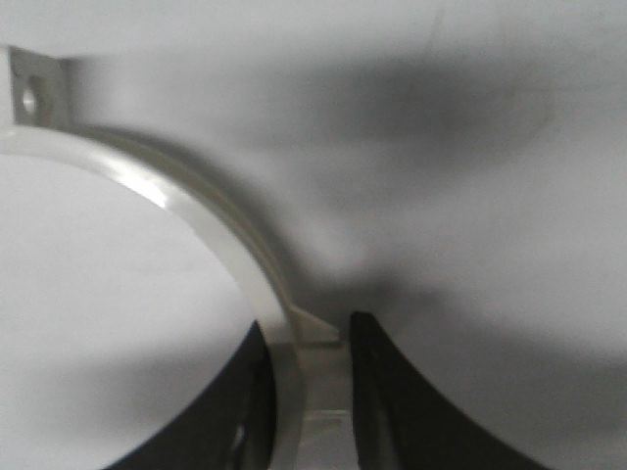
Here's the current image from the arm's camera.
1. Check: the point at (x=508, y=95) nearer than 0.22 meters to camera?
Yes
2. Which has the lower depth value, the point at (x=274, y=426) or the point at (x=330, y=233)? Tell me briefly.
It's the point at (x=274, y=426).
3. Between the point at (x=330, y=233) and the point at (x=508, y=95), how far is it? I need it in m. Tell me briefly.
The distance is about 0.055 meters.
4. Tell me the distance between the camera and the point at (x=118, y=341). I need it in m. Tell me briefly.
0.127 meters from the camera.
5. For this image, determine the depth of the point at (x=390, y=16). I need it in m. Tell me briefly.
Roughly 0.115 meters from the viewpoint.
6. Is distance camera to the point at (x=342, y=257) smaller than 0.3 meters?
Yes
